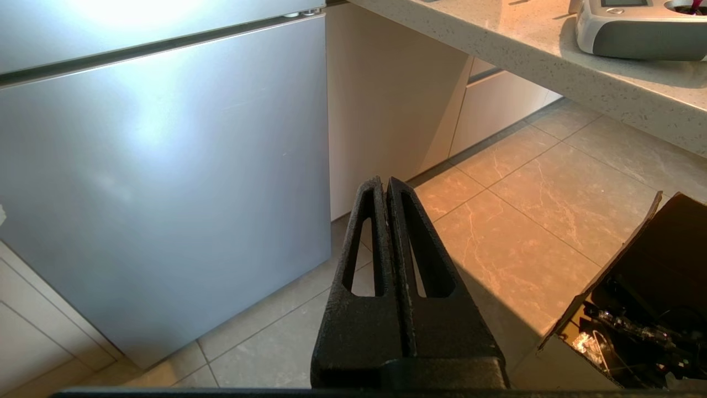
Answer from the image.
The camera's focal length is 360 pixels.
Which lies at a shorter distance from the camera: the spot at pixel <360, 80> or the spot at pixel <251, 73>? spot at pixel <251, 73>
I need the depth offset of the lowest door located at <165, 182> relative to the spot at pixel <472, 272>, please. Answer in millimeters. -533
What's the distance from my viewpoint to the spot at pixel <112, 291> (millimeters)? 724
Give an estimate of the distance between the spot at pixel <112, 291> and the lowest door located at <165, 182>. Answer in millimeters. 270
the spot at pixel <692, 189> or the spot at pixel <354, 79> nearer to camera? spot at pixel <354, 79>
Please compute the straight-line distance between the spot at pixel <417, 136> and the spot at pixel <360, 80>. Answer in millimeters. 390
